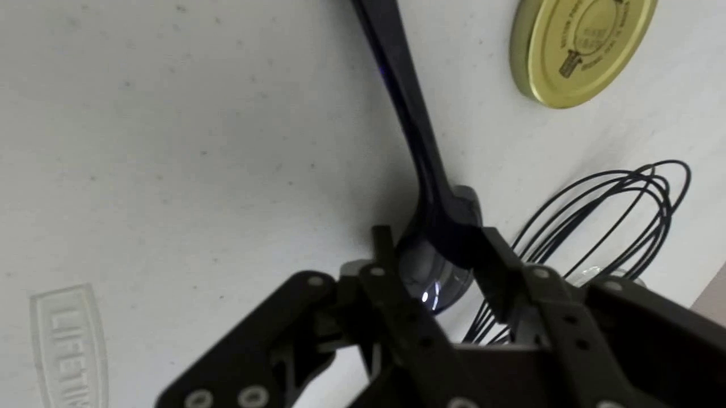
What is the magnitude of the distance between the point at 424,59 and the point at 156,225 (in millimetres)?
105

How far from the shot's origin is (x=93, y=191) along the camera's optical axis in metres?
0.117

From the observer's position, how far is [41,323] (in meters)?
0.129

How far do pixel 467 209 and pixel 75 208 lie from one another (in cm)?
14.0

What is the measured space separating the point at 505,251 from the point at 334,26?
0.094 meters

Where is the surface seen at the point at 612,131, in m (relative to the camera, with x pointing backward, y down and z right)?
(-0.222, -0.040, 0.134)

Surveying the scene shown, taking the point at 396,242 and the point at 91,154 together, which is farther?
the point at 396,242

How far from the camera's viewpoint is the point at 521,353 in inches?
3.73

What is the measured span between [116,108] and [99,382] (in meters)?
0.104

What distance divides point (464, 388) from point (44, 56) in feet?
0.383

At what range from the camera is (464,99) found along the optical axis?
6.45 inches

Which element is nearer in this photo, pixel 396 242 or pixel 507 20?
pixel 507 20

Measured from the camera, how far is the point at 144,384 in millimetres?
161

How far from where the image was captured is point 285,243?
0.159 metres

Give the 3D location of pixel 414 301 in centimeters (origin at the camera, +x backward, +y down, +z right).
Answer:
(-10.3, 2.4, 1.3)

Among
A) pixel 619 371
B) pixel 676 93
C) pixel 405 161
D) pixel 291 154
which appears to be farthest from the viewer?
pixel 676 93

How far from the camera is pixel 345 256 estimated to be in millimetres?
177

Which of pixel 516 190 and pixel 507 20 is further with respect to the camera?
pixel 516 190

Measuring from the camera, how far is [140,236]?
0.130m

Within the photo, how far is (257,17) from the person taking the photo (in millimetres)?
115

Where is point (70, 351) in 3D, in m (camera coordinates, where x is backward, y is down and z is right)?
(-0.139, 0.048, -0.097)

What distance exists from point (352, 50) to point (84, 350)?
0.441ft

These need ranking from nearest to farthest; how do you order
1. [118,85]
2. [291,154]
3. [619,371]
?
1. [619,371]
2. [118,85]
3. [291,154]
